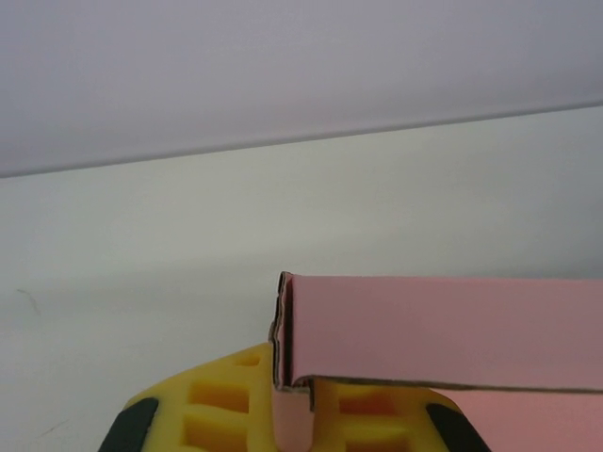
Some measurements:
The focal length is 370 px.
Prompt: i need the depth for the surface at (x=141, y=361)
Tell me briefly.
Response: The surface at (x=141, y=361) has a depth from the camera of 269 millimetres.

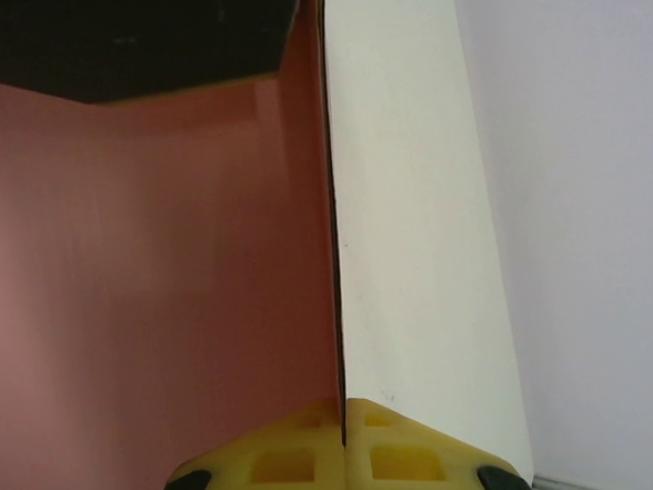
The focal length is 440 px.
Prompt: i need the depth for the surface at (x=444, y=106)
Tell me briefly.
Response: The surface at (x=444, y=106) has a depth from the camera of 360 millimetres.

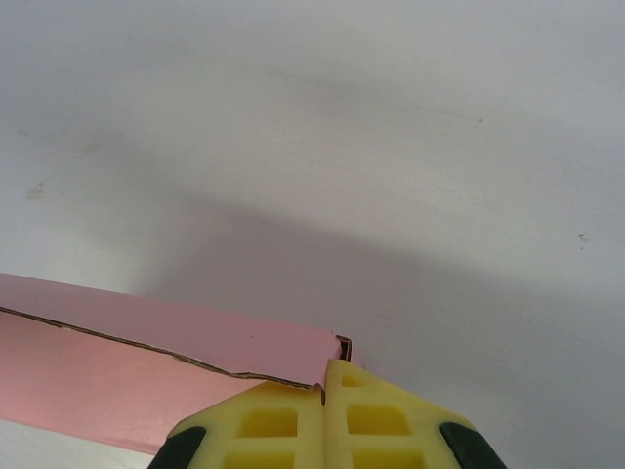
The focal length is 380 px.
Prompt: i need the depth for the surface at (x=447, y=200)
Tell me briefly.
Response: The surface at (x=447, y=200) has a depth from the camera of 230 millimetres.

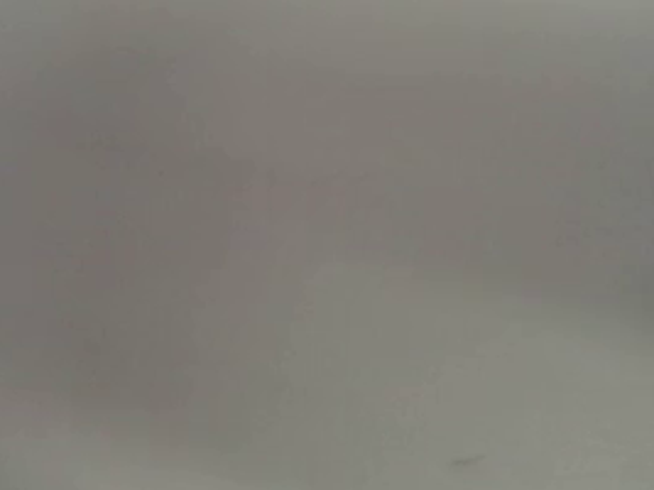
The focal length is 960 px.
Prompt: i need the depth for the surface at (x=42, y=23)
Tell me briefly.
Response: The surface at (x=42, y=23) has a depth from the camera of 360 millimetres.

